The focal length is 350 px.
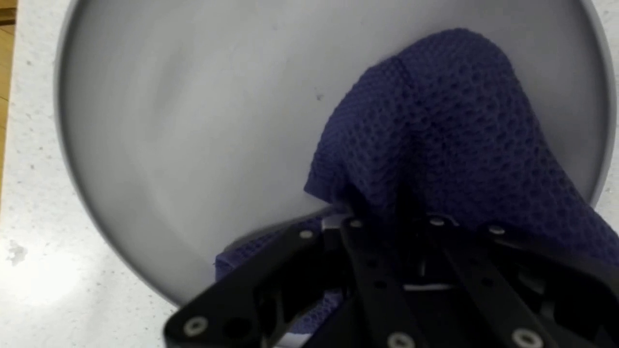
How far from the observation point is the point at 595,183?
0.17 metres

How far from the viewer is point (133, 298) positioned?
0.852 ft

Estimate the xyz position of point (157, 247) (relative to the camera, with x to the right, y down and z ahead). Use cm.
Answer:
(-9.8, 4.9, 22.2)

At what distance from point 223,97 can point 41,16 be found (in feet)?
0.31

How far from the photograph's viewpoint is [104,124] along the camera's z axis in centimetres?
18.4

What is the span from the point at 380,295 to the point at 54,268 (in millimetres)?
267

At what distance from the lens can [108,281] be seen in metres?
0.25

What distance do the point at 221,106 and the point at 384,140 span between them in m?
0.09

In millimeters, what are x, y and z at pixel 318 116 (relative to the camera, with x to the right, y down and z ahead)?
(3, -27, 174)

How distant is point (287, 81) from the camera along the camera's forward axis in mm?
168

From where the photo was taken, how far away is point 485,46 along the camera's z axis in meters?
0.13

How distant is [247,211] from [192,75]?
8.1cm

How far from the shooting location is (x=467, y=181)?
5.34 inches

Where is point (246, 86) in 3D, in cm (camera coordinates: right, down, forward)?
(-3.2, -4.1, 17.1)

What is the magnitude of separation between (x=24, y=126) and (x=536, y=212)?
0.26 metres

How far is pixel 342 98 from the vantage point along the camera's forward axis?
16.9 centimetres

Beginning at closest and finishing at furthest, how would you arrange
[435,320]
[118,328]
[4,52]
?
[435,320]
[118,328]
[4,52]

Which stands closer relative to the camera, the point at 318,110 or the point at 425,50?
the point at 425,50

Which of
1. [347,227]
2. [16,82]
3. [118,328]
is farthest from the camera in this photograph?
[118,328]

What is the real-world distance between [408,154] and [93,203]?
0.18 meters

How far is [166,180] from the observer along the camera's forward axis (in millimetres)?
203

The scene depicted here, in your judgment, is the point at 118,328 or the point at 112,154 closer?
the point at 112,154

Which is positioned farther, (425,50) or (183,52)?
(183,52)
